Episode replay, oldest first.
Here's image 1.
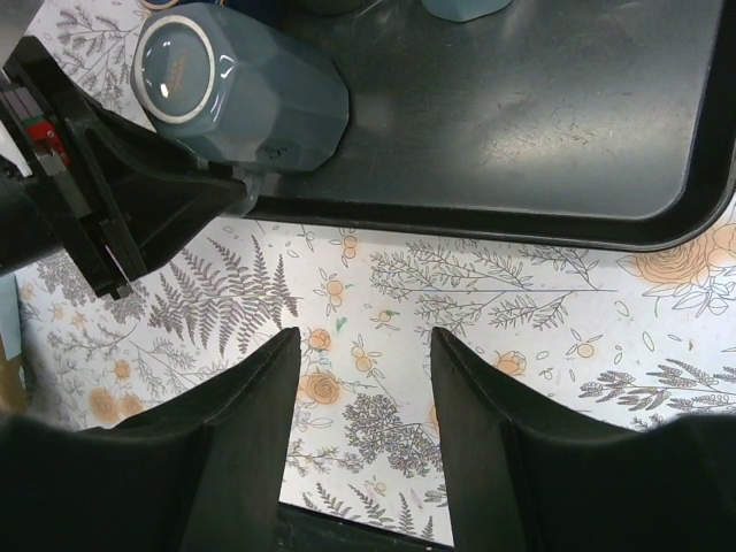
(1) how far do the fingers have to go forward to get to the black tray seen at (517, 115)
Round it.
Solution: approx. 17 cm
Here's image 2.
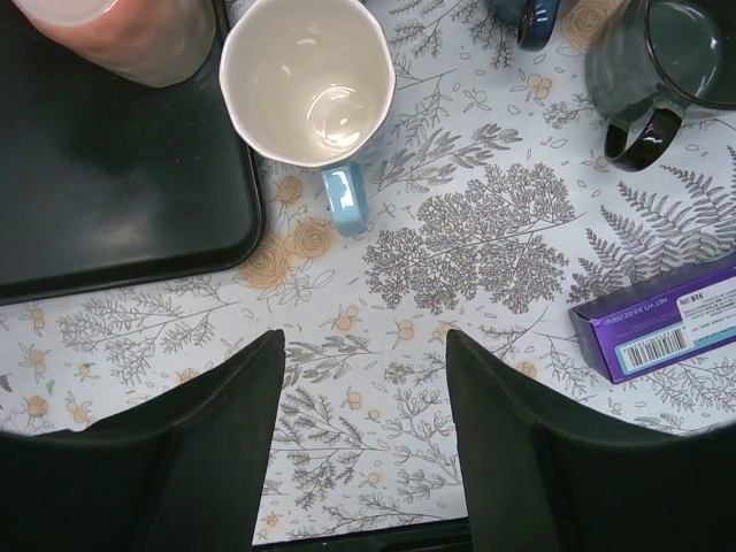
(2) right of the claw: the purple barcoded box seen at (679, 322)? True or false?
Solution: true
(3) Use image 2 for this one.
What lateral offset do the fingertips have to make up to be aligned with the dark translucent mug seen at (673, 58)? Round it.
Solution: right: 20 cm
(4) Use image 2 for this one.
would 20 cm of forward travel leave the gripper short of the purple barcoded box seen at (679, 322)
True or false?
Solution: false
